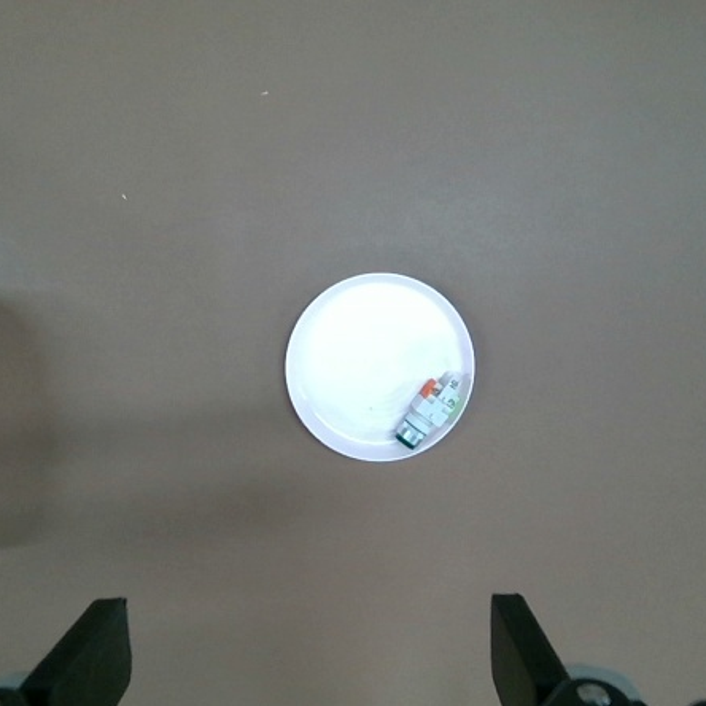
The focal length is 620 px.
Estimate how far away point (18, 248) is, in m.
0.59
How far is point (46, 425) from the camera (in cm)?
61.5
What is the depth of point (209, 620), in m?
0.64
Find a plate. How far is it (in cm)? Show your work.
Pixel: (380, 334)
Edge pixels: (287, 367), (474, 367)
Apparent size = 474 - 287 = 187 px
Real size ≈ 18.4 cm
Depth = focal length · real size / apparent size = 620 · 18.4 / 187 = 61.0 cm
